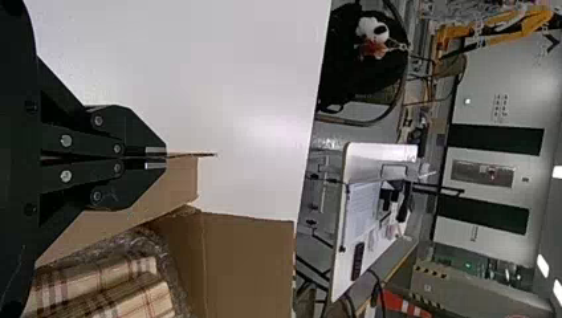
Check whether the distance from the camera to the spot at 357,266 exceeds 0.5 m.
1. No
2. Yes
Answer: 2
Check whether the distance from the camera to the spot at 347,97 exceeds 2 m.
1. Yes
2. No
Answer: 2
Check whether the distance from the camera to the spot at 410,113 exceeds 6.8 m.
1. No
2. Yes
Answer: 1
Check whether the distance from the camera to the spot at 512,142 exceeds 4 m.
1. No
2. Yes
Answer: 2
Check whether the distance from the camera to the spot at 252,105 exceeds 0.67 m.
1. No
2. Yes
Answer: 1
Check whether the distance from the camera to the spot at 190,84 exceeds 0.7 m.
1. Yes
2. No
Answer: 2
